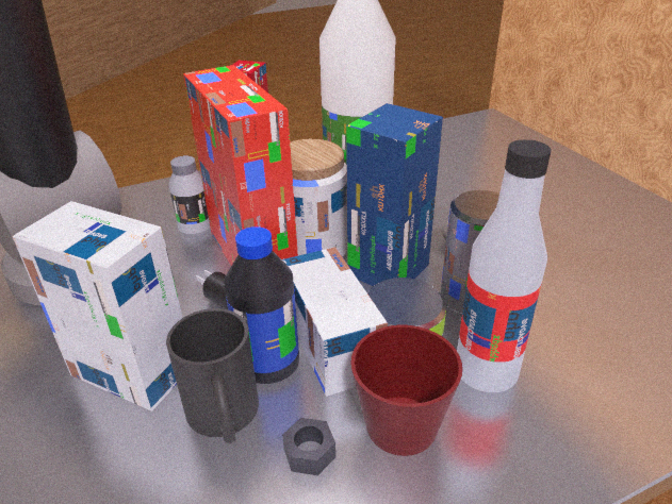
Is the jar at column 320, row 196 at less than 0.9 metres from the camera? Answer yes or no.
Yes
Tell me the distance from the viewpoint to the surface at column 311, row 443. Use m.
0.48 metres
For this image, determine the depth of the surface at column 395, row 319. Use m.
0.56 metres
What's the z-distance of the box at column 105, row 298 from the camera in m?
0.44 metres
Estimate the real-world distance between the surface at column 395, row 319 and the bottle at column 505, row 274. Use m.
0.14 metres
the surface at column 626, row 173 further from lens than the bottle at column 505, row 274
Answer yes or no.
Yes
